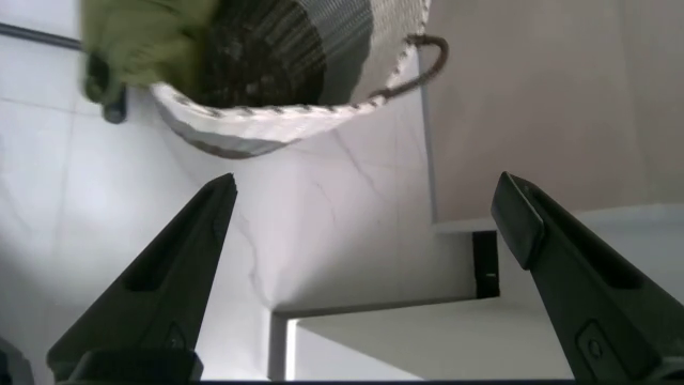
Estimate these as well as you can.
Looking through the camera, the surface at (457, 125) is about 111.8 centimetres away.
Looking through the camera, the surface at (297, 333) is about 70.4 centimetres away.
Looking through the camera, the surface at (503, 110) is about 100.3 centimetres away.
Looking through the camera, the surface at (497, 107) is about 101.7 centimetres away.
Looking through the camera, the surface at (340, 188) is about 97.5 centimetres away.
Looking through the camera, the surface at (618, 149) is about 78.6 centimetres away.
